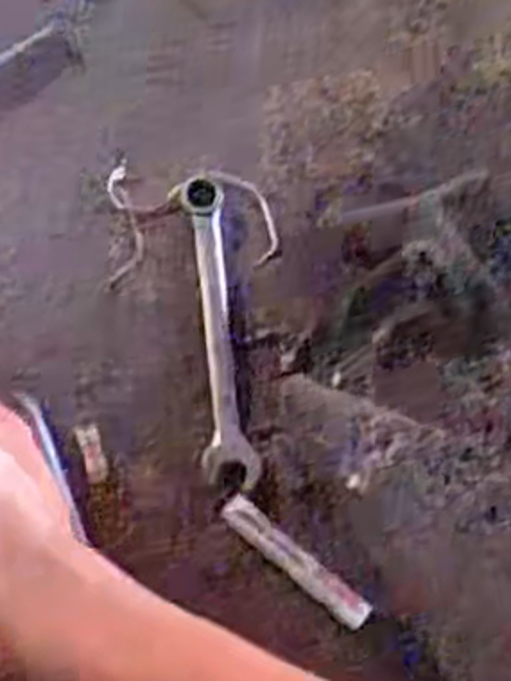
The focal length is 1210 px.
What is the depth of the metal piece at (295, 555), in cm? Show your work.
Edge pixels: (226, 501), (366, 622)
Physical size across the line of sight ≈ 10.3 cm
Size in pixels = √((366 - 226)² + (622 - 501)²) = 185 px
Depth = focal length · physical size / size in pixels = 1210 · 10.3 / 185 = 67.4 cm
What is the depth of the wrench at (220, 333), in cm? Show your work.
Edge pixels: (216, 185), (241, 491)
Physical size across the line of sight ≈ 18.4 cm
Size in pixels = √((241 - 216)² + (491 - 185)²) = 307 px
Depth = focal length · physical size / size in pixels = 1210 · 18.4 / 307 = 72.5 cm
